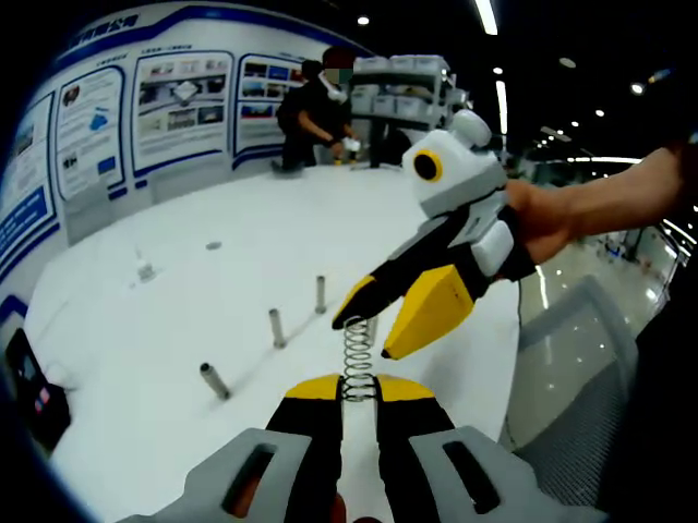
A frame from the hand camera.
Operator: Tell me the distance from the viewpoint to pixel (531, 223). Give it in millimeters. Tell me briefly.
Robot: Seen from the camera, pixel (531, 223) lies at a depth of 149 millimeters.
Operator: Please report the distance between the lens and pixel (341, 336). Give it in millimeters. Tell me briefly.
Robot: Pixel (341, 336) appears at a camera distance of 288 millimeters.
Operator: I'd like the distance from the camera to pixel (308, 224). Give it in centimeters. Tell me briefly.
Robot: Along the camera's viewing axis, pixel (308, 224) is 56.5 centimeters out.
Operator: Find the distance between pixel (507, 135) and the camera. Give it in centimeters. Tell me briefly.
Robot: Pixel (507, 135) lies at roughly 394.4 centimeters from the camera.
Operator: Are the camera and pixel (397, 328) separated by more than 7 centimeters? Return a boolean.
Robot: true
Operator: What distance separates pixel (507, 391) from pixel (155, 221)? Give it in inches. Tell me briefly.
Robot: The distance from pixel (507, 391) to pixel (155, 221) is 37.4 inches.
